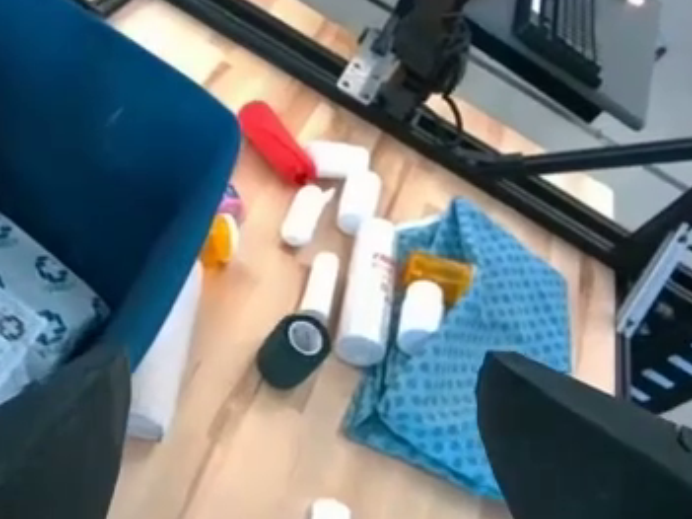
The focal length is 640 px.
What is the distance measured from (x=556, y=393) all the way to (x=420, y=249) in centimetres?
62.9

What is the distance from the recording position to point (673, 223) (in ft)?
2.823

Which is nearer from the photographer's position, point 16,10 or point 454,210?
point 16,10

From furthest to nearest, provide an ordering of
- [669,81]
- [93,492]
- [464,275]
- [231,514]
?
[669,81]
[464,275]
[231,514]
[93,492]

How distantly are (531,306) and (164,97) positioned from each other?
51.7 centimetres

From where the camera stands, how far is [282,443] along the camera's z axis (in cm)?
52.4

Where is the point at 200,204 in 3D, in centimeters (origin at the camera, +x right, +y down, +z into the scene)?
(-7.3, -2.7, 31.2)

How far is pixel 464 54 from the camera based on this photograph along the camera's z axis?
0.796 metres

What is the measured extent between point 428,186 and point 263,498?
47.1 cm

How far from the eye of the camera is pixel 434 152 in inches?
34.17

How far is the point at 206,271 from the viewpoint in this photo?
1.924ft

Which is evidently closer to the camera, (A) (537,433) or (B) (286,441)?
(A) (537,433)

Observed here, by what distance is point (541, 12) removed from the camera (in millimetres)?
1130

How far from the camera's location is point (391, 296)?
0.633 m

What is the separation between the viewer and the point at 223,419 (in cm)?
51.2

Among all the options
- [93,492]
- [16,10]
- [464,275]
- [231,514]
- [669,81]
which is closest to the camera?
[93,492]

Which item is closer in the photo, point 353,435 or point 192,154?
point 192,154

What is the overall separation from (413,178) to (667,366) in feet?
1.549

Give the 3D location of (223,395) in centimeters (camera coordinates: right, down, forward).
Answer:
(-10.3, 11.3, 52.3)

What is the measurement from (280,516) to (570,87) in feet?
2.895

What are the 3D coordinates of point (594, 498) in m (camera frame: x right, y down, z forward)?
(0.029, 0.028, 0.080)

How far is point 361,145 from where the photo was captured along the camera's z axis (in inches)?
32.11

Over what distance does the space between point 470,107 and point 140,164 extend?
0.709 metres
